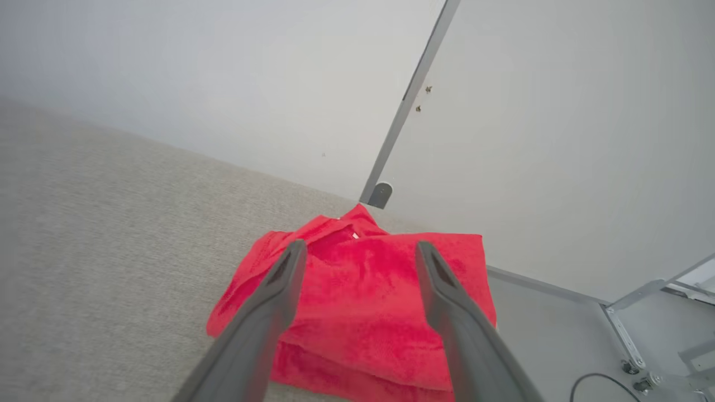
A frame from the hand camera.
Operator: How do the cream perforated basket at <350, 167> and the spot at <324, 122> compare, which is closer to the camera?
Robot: Not in frame.
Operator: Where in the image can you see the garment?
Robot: <362, 301>
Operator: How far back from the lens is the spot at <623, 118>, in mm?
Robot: 532 mm.
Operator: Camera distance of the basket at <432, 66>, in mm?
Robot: Not visible.
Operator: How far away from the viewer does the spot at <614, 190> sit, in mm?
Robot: 644 mm.
